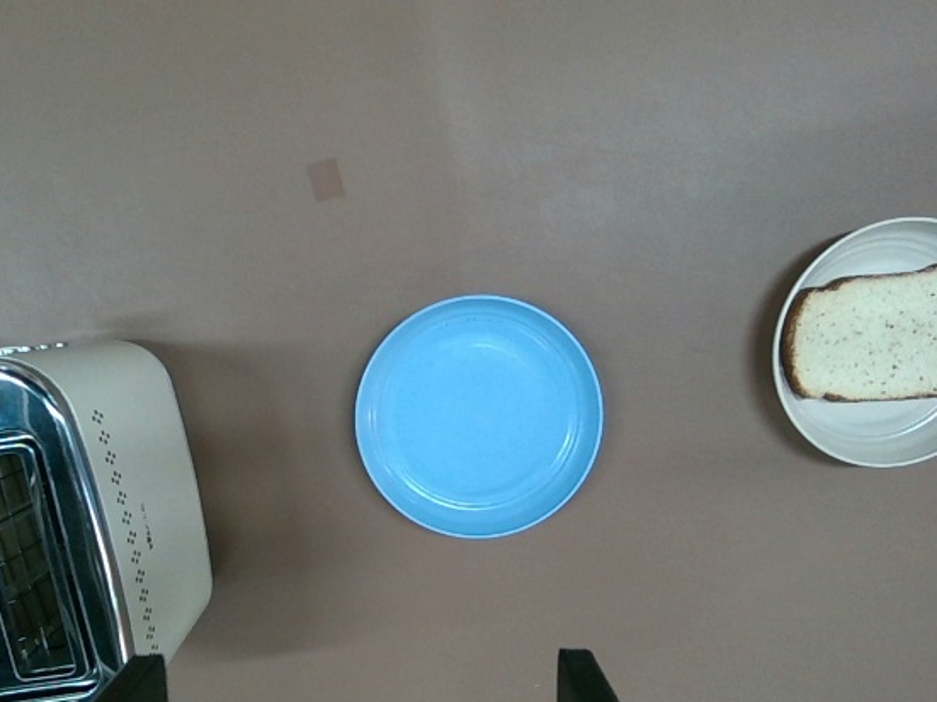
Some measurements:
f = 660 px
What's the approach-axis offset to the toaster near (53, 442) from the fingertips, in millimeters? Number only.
209
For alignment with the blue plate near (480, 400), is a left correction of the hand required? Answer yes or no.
no
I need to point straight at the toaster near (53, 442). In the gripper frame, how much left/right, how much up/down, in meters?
left 0.191 / up 0.029
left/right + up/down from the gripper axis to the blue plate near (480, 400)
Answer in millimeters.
right 69 / up 41
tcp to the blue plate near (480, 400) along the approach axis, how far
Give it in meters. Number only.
0.385
